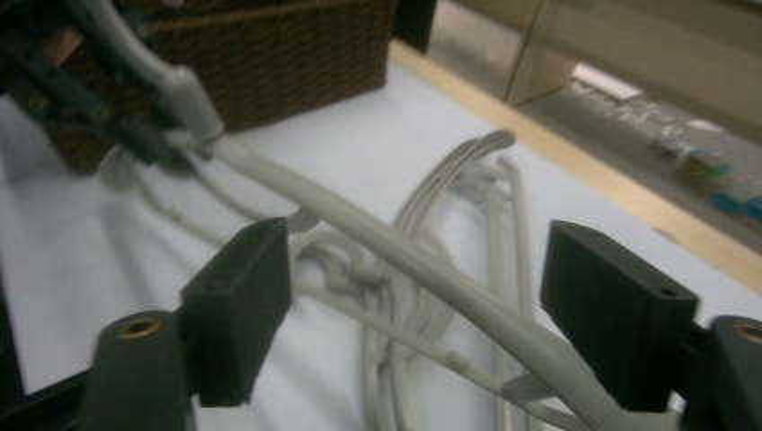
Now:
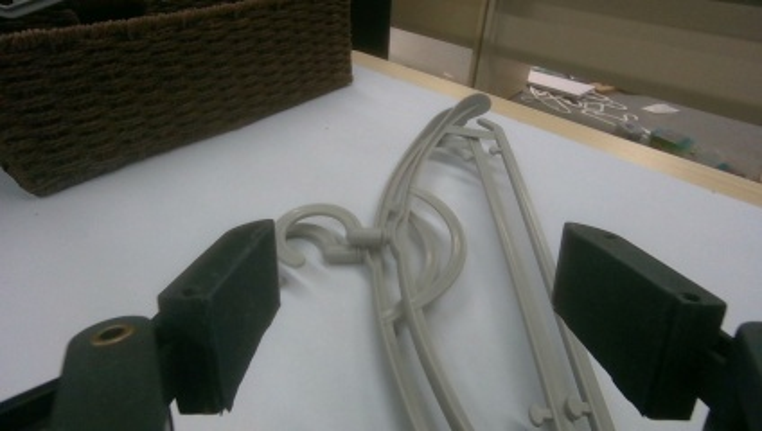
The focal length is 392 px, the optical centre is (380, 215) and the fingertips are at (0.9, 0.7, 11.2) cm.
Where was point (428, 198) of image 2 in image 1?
[433, 239]
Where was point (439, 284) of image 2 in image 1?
[425, 336]
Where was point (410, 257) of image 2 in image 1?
[405, 299]
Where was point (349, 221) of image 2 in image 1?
[354, 254]
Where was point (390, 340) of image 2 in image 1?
[372, 379]
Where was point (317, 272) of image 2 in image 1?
[320, 298]
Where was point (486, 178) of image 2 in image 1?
[491, 222]
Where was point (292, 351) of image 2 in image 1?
[287, 373]
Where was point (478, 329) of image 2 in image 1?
[453, 395]
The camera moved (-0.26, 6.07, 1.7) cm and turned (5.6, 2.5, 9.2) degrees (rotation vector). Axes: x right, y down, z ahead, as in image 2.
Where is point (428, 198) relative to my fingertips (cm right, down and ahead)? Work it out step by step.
Same point in image 1: (433, 239)
Lens distortion: small
With the camera's turn undone = (433, 239) rotated by (-5.6, -2.5, -9.2) degrees = (422, 270)
Parallax in y = 270 - 198 = 72 px
Pixels from centre = 270 - 215 = 55 px
Depth = (focal length * move down - pixels from centre * move ahead) / parallax = (392 * 6.07 - 55 * 1.7) / 72 = (2379.44 - 93.5) / 72 = 2285.94 / 72 = 31.7 cm
Right of the camera = (x - centre x) * depth / focal length = (428 - 380) * 31.7 / 392 = 3.9 cm
Down from the camera = (y - centre y) * depth / focal length = (198 - 215) * 31.7 / 392 = -1.4 cm
Offset = (right, down, depth) - fingertips = (3.9, -1.4, 31.7) - (0.9, 0.7, 11.2) = (3.0, -2.1, 20.5) cm
Between the fingers? no
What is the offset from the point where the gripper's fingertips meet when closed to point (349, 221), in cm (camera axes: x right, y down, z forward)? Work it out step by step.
Same point in image 1: (354, 254)
Lens distortion: small
With the camera's turn undone = (354, 254) rotated by (-5.6, -2.5, -9.2) degrees = (346, 298)
Parallax in y = 298 - 221 = 77 px
Pixels from centre = 298 - 215 = 83 px
Depth = (focal length * move down - pixels from centre * move ahead) / parallax = (392 * 6.07 - 83 * 1.7) / 77 = (2379.44 - 141.1) / 77 = 2238.34 / 77 = 29.1 cm
Right of the camera = (x - centre x) * depth / focal length = (349 - 380) * 29.1 / 392 = -2.3 cm
Down from the camera = (y - centre y) * depth / focal length = (221 - 215) * 29.1 / 392 = 0.4 cm
Offset = (right, down, depth) - fingertips = (-2.3, 0.4, 29.1) - (0.9, 0.7, 11.2) = (-3.2, -0.3, 17.9) cm
Between the fingers? no
